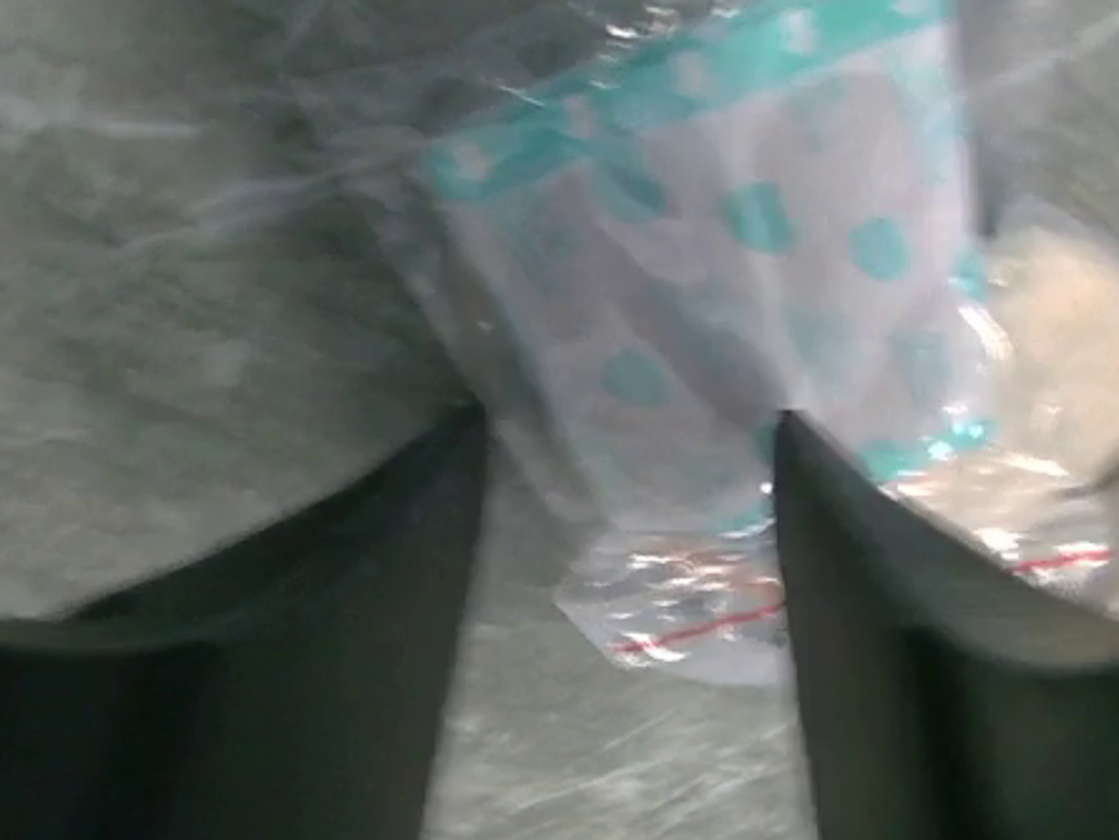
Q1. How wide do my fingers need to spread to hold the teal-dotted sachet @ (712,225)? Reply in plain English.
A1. I'd put it at 7 centimeters.

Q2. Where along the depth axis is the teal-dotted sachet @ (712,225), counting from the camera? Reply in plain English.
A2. Looks like 13 centimeters.

